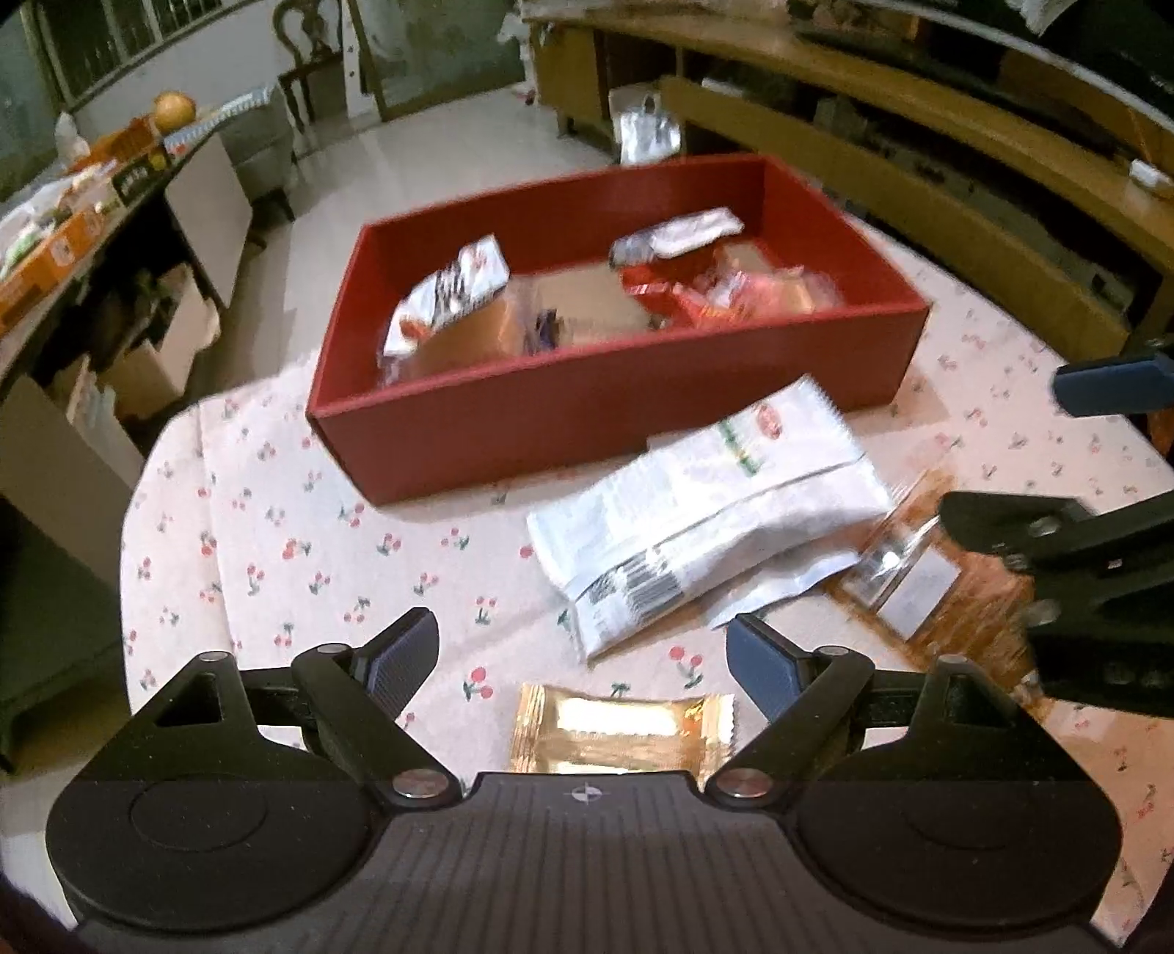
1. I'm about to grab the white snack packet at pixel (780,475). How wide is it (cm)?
The breadth of the white snack packet at pixel (780,475) is about 6.0 centimetres.
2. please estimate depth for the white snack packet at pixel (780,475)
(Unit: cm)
The camera sees the white snack packet at pixel (780,475) at a depth of 20.8 centimetres.
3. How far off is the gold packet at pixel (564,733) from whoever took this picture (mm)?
The distance between the lens and the gold packet at pixel (564,733) is 193 millimetres.
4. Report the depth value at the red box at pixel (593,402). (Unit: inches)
In camera coordinates, the red box at pixel (593,402) has a depth of 9.2 inches.
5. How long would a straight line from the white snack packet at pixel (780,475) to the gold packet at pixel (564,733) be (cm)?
The white snack packet at pixel (780,475) and the gold packet at pixel (564,733) sit about 13.0 centimetres from each other.
